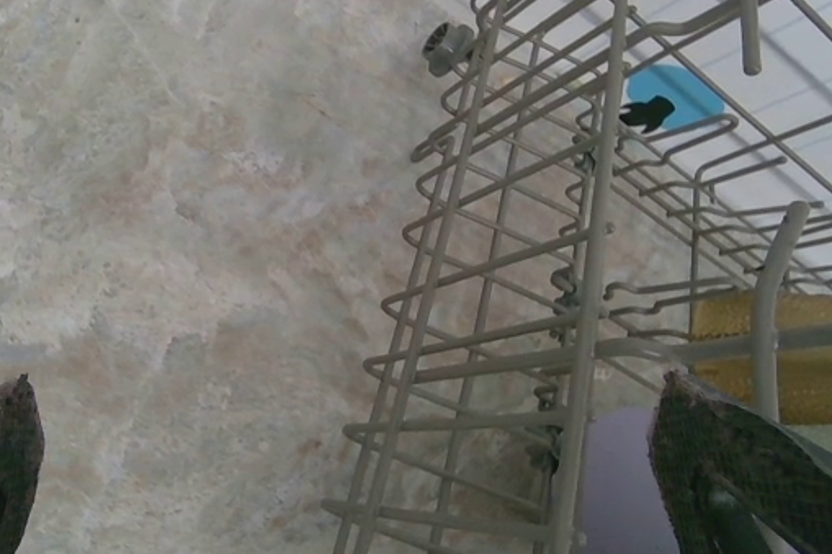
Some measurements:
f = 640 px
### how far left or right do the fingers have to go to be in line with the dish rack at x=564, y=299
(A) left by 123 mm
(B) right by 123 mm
(B)

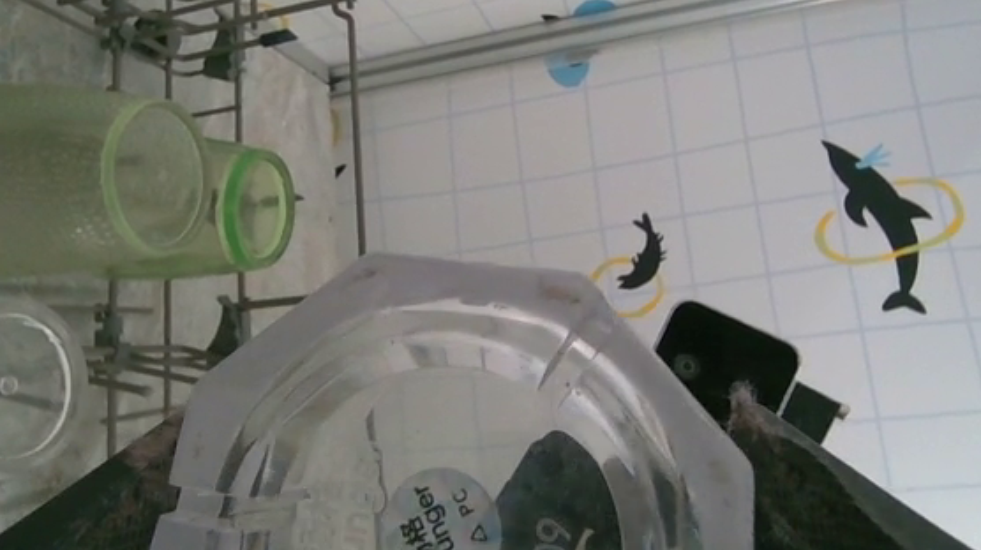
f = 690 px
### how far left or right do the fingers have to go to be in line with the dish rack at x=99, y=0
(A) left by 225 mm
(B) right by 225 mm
(A)

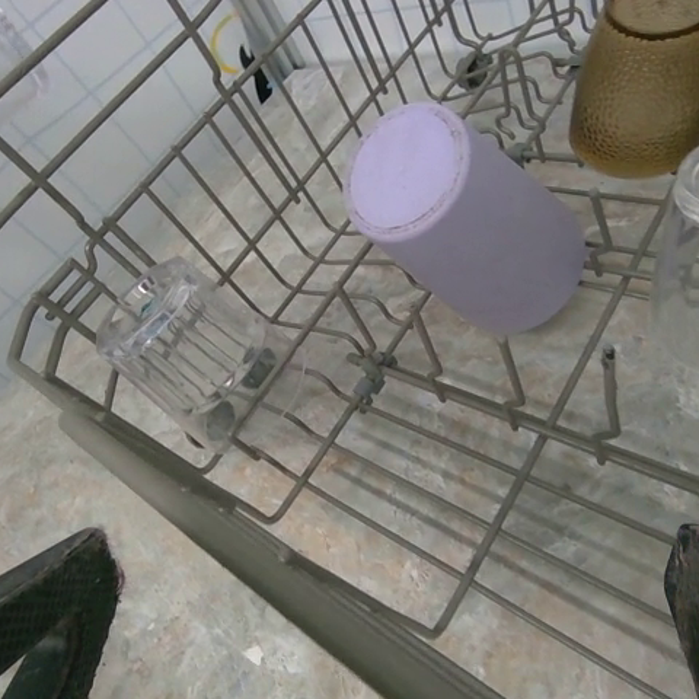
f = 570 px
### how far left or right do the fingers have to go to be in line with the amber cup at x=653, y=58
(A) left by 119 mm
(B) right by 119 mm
(B)

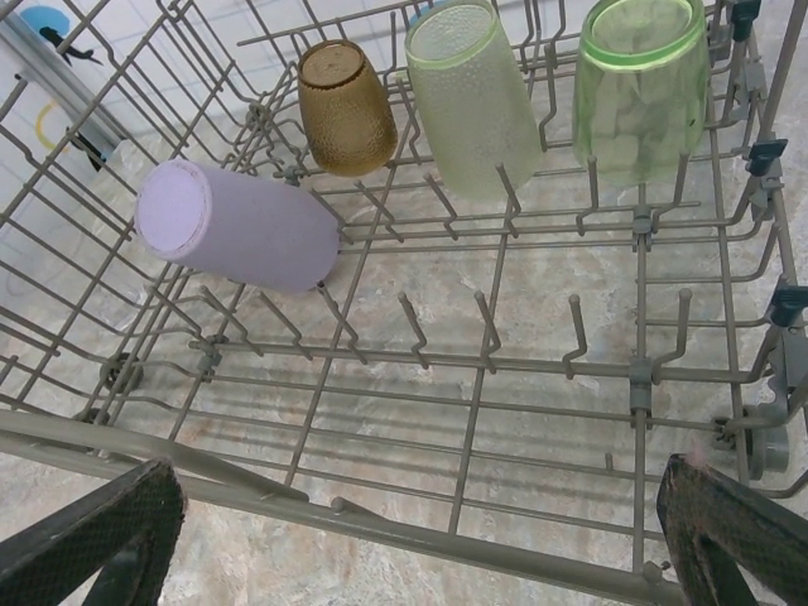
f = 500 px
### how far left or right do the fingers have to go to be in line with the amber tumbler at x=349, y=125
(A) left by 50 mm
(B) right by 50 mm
(A)

